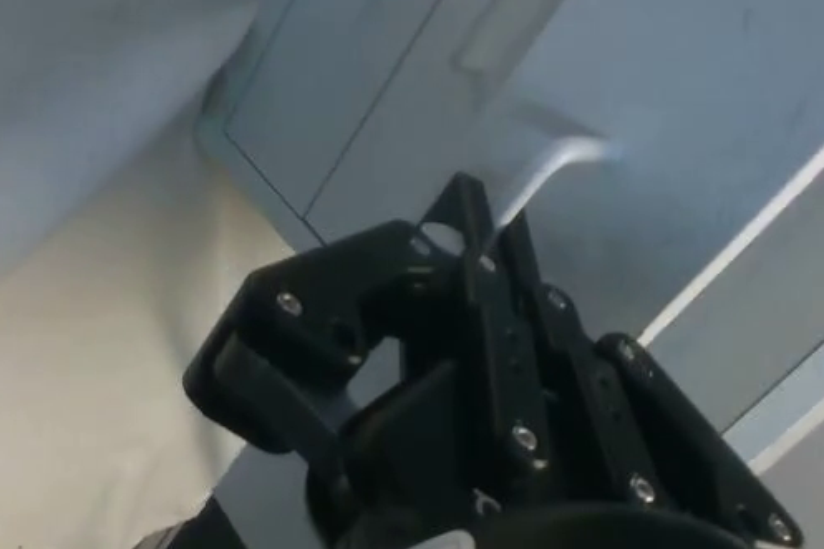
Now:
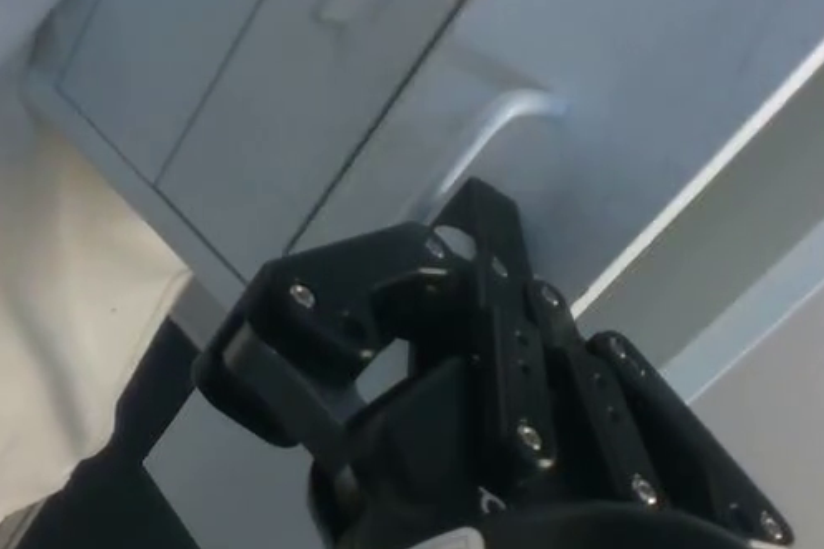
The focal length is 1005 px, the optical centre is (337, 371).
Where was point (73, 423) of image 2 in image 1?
[211, 446]
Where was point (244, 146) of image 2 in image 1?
[384, 182]
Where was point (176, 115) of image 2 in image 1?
[326, 154]
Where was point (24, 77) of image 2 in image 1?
[195, 122]
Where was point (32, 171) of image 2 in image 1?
[195, 207]
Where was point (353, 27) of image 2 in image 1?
[488, 75]
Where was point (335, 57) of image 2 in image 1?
[470, 101]
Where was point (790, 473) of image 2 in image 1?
out of view
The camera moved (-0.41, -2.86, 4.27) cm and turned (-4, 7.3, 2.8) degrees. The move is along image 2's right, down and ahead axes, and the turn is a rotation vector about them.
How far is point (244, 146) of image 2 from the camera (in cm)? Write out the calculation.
Same point in image 1: (384, 182)
Lens distortion: small
With the camera's turn undone = (384, 182) rotated by (4, -7.3, -2.8) degrees = (244, 109)
Disparity in y = 109 - 146 = -37 px
Pixels from centre = 109 - 371 = -262 px
Depth = (focal length * move down - pixels from centre * move ahead) / disparity = (1005 * (-2.86) - (-262) * 4.27) / (-37) = (-2874.3 - (-1118.74)) / (-37) = -1755.56 / (-37) = 47.4 cm
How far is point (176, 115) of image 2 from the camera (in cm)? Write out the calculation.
Same point in image 1: (326, 154)
Lens distortion: small
With the camera's turn undone = (326, 154) rotated by (4, -7.3, -2.8) degrees = (183, 81)
Disparity in y = 81 - 115 = -34 px
Pixels from centre = 81 - 371 = -290 px
Depth = (focal length * move down - pixels from centre * move ahead) / disparity = (1005 * (-2.86) - (-290) * 4.27) / (-34) = (-2874.3 - (-1238.3)) / (-34) = -1636 / (-34) = 48.1 cm
